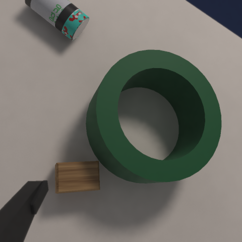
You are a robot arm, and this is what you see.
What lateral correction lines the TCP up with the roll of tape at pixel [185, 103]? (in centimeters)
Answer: 3.6 cm to the right
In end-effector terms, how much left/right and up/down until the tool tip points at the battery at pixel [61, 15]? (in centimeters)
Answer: 7.3 cm to the left, 7.3 cm up
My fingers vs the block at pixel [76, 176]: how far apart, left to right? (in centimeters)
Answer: 5.5 cm to the left
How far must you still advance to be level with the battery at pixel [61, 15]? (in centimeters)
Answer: about 14.6 cm
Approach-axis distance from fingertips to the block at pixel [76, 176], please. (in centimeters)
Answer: about 7.6 cm
